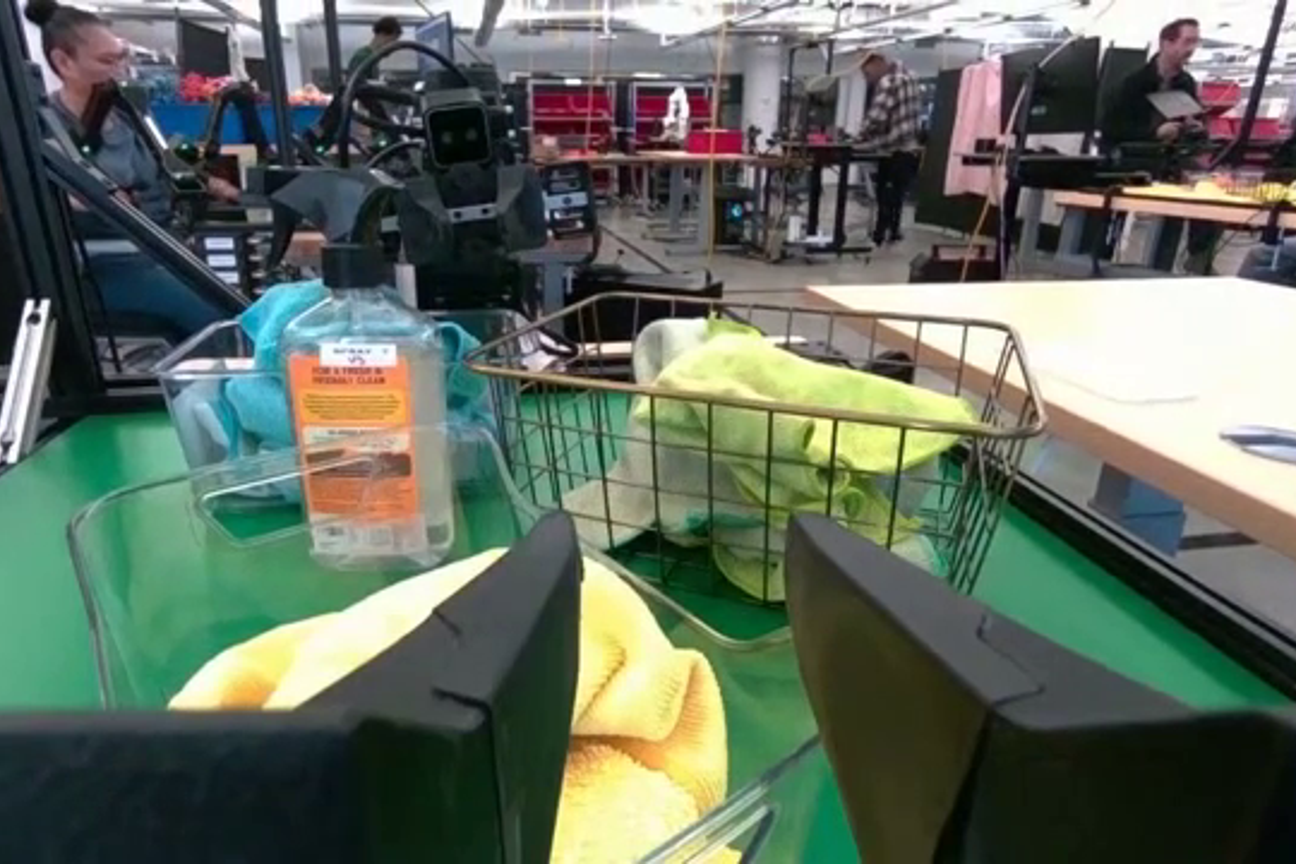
Which object, the small bottle or the orange label, has the smaller real-world dimensions? orange label
Compared with the cloth located at (685, 493), is the yellow towel located at (646, 766) farther from the camera or closer to it? closer
Image question: is the yellow towel located at (646, 766) up or down from the small bottle? down
does moving the orange label to the yellow towel located at (646, 766) mean bringing it closer to the camera or farther from the camera? closer
The small bottle is the goal; which way does the yellow towel located at (646, 766) move relative to the camera: farther or closer? farther
Horizontal direction for moving the orange label to the cloth located at (685, 493)? (left/right) right
Imagine someone sliding the cloth located at (685, 493) over to the small bottle. Right or left, in the image? left
Which way must the yellow towel located at (646, 766) move to reach the small bottle, left or right? left
